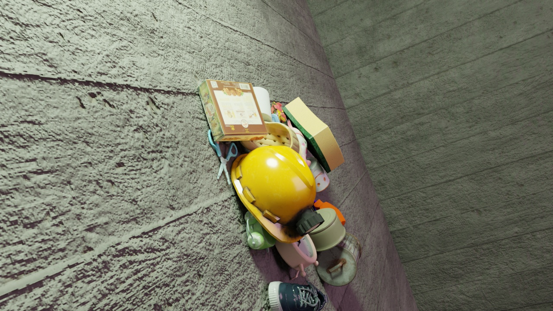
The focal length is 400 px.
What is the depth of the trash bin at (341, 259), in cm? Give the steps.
Edge pixels: (346, 232), (346, 284)
True size parallel to the image plane ≈ 17.4 cm
Size in pixels = 284 − 232 = 52 px
Depth = focal length × true size ÷ size in pixels = 400 × 17.4 ÷ 52 = 133.8 cm
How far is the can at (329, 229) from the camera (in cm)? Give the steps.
Edge pixels: (316, 210), (333, 247)
True size parallel to the image plane ≈ 12.7 cm
Size in pixels = √((333 − 316)² + (247 − 210)²) = 41 px
Depth = focal length × true size ÷ size in pixels = 400 × 12.7 ÷ 41 = 123.9 cm
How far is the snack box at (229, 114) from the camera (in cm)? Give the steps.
Edge pixels: (199, 85), (266, 135)
True size parallel to the image plane ≈ 19.9 cm
Size in pixels = √((266 − 199)² + (135 − 85)²) = 84 px
Depth = focal length × true size ÷ size in pixels = 400 × 19.9 ÷ 84 = 94.8 cm
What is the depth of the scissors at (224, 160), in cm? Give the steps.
Edge pixels: (208, 130), (219, 179)
True size parallel to the image plane ≈ 11.8 cm
Size in pixels = √((219 − 208)² + (179 − 130)²) = 50 px
Depth = focal length × true size ÷ size in pixels = 400 × 11.8 ÷ 50 = 94.4 cm
